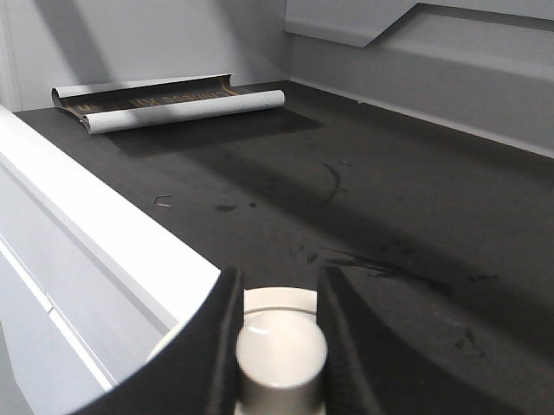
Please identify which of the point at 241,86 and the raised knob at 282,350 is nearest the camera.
raised knob at 282,350
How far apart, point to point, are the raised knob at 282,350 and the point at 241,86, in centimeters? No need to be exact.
108
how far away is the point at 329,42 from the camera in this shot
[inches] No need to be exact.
44
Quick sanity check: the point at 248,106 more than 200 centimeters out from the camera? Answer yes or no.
No
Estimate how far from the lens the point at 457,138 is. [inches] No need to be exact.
35
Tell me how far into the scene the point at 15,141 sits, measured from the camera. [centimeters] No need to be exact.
61
